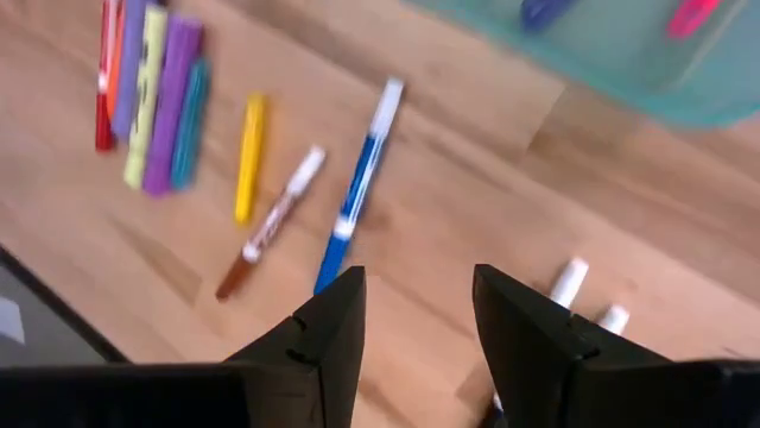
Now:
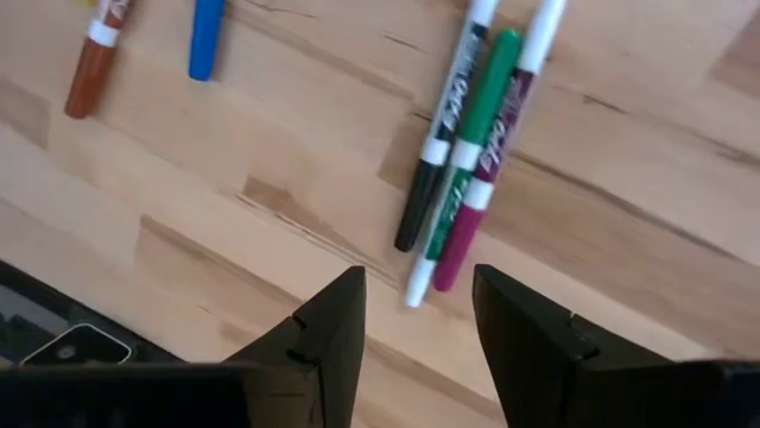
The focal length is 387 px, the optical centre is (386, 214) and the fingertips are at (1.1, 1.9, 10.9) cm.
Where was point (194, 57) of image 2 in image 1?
[323, 268]
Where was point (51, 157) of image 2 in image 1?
[195, 314]
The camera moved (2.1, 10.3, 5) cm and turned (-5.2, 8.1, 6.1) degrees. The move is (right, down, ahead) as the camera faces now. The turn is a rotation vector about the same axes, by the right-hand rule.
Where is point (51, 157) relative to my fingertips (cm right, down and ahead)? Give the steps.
Match in image 1: (195, 314)
Lens distortion: small
With the camera's turn undone = (195, 314) rotated by (5.2, -8.1, -6.1) degrees = (138, 308)
Disparity in y = 308 - 157 = 151 px
Pixels from centre = 308 - 214 = 94 px
Depth = (focal length · move down - pixels from centre · move ahead) / disparity = (387 · 10.3 - 94 · 5) / 151 = (3986.1 - 470) / 151 = 3516.1 / 151 = 23.3 cm
Right of the camera ≈ -20.5 cm
Down from the camera ≈ -3.5 cm
From the fingertips = (right, down, depth) - fingertips = (-20.5, -3.5, 23.3) - (1.1, 1.9, 10.9) = (-21.6, -5.4, 12.4) cm
Between the fingers? no
